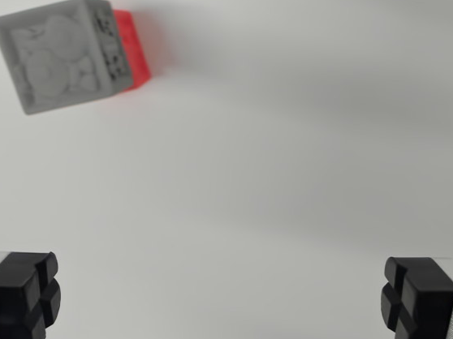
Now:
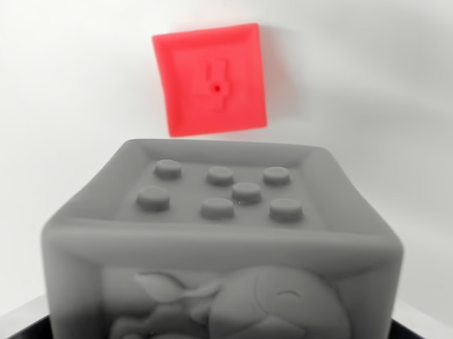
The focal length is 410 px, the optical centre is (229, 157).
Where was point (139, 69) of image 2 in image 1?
hidden
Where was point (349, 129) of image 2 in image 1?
[224, 85]
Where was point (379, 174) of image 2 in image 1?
[257, 119]
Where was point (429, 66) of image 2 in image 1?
[276, 25]
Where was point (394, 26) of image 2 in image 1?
out of view
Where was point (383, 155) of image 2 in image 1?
[256, 102]
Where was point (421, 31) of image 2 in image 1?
out of view
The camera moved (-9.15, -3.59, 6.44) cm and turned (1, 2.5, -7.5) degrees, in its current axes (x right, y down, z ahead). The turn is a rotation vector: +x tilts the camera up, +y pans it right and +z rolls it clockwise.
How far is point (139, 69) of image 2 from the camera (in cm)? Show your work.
In image 1: hidden, so can't triangulate
Depth by eye ≈ 26.6 cm
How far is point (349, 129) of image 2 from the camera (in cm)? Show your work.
In image 1: (224, 85)
Lens distortion: small
Without the rotation = (224, 85) rotated by (-1, -2.5, 7.5) degrees = (215, 91)
Shift in x = 215 − 349 = -134 px
Pixels from centre = 215 − 229 = -14 px
Depth = (focal length × move right − pixels from centre × move ahead) ÷ shift = (410 × (-9.15) − (-14) × 6.44) ÷ (-134) = (-3751.5 − (-90.16)) ÷ (-134) = -3661.34 ÷ (-134) = 27.3 cm
